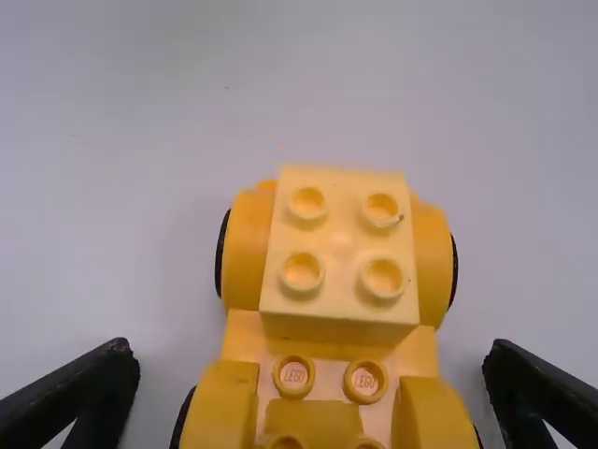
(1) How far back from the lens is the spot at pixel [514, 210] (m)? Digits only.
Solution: 0.134
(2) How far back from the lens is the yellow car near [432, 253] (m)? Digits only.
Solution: 0.088
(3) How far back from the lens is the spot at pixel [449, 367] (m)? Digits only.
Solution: 0.105
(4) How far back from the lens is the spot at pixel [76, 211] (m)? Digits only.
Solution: 0.125
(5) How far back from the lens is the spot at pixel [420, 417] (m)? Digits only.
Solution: 0.069
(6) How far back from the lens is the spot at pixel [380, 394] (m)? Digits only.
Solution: 0.079
